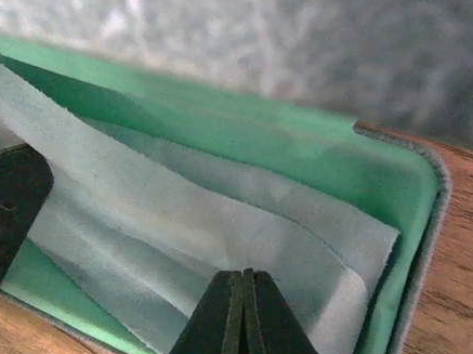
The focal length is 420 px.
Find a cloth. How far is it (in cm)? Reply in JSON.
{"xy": [142, 233], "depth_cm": 10.6}
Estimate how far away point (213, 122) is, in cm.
10.4
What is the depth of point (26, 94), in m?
0.107
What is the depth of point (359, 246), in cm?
8.8
